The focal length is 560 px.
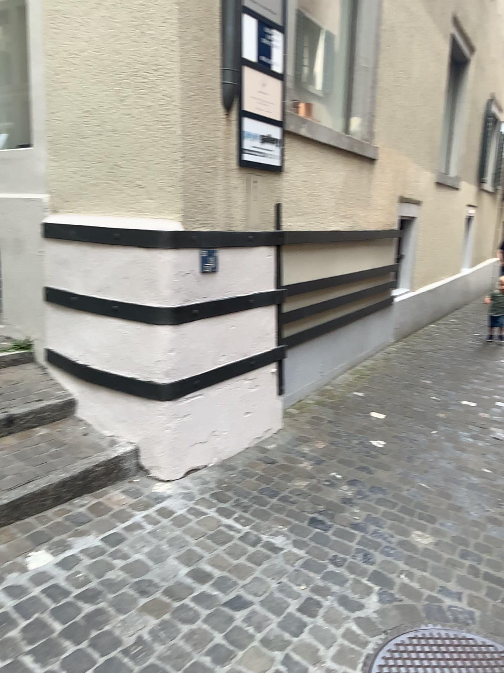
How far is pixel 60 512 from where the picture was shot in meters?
2.33

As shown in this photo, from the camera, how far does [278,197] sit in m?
3.42

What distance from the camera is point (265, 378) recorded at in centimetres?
335

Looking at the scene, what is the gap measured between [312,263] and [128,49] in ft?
6.78

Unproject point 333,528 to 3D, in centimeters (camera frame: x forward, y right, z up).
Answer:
(247, 37, -88)

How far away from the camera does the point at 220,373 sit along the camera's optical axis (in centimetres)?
296

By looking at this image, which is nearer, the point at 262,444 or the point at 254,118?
the point at 254,118

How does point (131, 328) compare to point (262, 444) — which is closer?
point (131, 328)

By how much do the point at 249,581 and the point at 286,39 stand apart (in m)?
2.85

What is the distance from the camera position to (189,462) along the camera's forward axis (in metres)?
2.81

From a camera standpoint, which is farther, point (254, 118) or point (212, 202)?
point (254, 118)

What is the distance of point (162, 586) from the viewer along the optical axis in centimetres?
199

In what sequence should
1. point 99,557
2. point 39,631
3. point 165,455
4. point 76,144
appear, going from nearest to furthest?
point 39,631, point 99,557, point 165,455, point 76,144

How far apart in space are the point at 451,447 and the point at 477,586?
1.44 meters

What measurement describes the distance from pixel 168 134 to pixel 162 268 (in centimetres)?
62

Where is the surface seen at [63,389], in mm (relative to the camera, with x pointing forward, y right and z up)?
(3012, -1016, -324)

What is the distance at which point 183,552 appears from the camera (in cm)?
219

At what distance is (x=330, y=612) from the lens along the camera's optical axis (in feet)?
6.48

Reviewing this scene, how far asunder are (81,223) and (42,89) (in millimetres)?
846

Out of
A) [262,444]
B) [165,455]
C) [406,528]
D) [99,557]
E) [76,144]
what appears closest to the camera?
[99,557]

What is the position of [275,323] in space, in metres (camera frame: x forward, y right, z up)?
(3.38, 0.15, 0.03)

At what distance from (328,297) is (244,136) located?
1.92 metres

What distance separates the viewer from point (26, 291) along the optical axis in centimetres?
339
